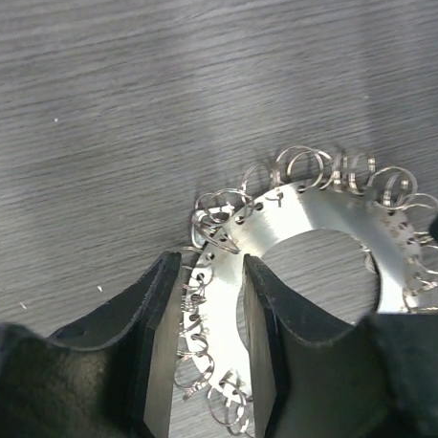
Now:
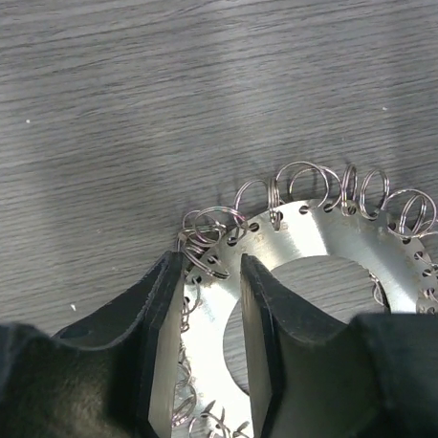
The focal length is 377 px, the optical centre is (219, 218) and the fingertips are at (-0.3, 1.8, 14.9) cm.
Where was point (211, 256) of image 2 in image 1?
[222, 235]
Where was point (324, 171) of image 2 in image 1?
[318, 154]
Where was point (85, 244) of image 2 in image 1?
[109, 229]
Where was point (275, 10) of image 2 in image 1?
[269, 14]
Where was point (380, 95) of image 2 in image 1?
[362, 85]
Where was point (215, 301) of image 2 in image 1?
[228, 275]
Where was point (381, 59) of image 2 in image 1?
[361, 54]
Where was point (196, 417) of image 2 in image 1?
[214, 386]
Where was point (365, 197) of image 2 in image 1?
[355, 175]
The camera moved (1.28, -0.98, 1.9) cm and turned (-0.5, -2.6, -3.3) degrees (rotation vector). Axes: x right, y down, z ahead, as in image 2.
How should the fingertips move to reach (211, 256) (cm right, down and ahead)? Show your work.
In image 1: (222, 235)
Lens distortion: small
With the camera's turn undone = (222, 235) rotated by (0.5, 2.6, 3.3) degrees = (238, 232)
Disparity in x = 238 - 211 = 27 px
Pixels from centre = 238 - 219 = 19 px
Depth = (focal length · move right - pixels from centre · move ahead) / disparity = (377 · 1.28 - 19 · 1.9) / 27 = (482.56 - 36.1) / 27 = 446.46 / 27 = 16.5 cm
Right of the camera = (x - centre x) · depth / focal length = (211 - 219) · 16.5 / 377 = -0.4 cm
Down from the camera = (y - centre y) · depth / focal length = (256 - 218) · 16.5 / 377 = 1.7 cm
Offset = (right, down, depth) - fingertips = (-0.4, 1.7, 16.5) - (-0.3, 1.8, 14.9) = (-0.1, -0.1, 1.6) cm
Between the fingers? maybe
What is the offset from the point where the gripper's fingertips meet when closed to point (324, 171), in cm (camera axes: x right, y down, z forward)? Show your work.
In image 1: (318, 154)
Lens distortion: small
With the camera's turn undone = (318, 154) rotated by (0.5, 2.6, 3.3) degrees = (340, 156)
Disparity in x = 340 - 324 = 16 px
Pixels from centre = 340 - 219 = 121 px
Depth = (focal length · move right - pixels from centre · move ahead) / disparity = (377 · 1.28 - 121 · 1.9) / 16 = (482.56 - 229.9) / 16 = 252.66 / 16 = 15.8 cm
Right of the camera = (x - centre x) · depth / focal length = (324 - 219) · 15.8 / 377 = 4.4 cm
Down from the camera = (y - centre y) · depth / focal length = (171 - 218) · 15.8 / 377 = -2.0 cm
Offset = (right, down, depth) - fingertips = (4.4, -2.0, 15.8) - (-0.3, 1.8, 14.9) = (4.7, -3.8, 0.9) cm
Between the fingers? no
